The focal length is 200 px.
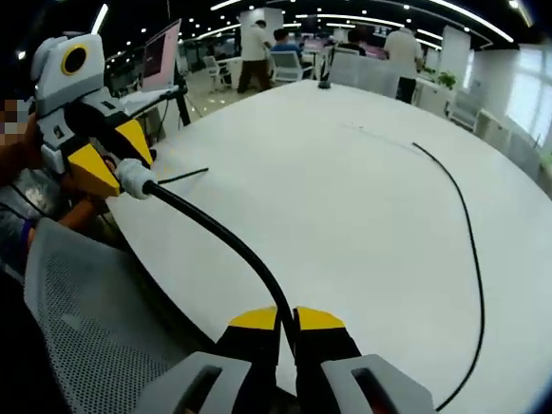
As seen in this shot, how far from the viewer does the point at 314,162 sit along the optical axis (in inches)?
15.72

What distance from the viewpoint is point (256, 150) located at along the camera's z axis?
0.445 m

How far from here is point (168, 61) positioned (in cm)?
44.4

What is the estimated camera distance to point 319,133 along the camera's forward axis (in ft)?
1.622

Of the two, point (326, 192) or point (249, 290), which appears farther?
point (326, 192)

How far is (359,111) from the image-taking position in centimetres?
63.4

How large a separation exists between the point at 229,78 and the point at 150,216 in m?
4.311

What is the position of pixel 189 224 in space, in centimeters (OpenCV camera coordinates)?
(-13.9, 2.8, 30.1)

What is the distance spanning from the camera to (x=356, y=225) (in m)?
0.282

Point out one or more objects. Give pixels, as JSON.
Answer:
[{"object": "short black cable", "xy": [224, 235]}, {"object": "long black cord", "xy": [476, 260]}, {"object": "small grey-white cable gland", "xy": [130, 176]}]

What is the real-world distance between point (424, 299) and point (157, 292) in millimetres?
369

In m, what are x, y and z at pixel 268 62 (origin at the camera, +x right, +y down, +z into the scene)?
(-0.143, -2.492, 2.802)

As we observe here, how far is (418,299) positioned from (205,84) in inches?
205.01

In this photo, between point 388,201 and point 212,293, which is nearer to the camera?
point 212,293

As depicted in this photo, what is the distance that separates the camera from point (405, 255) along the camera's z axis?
9.30 inches

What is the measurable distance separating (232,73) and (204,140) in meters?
3.895

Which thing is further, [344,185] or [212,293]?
[344,185]

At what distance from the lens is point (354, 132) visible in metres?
0.499
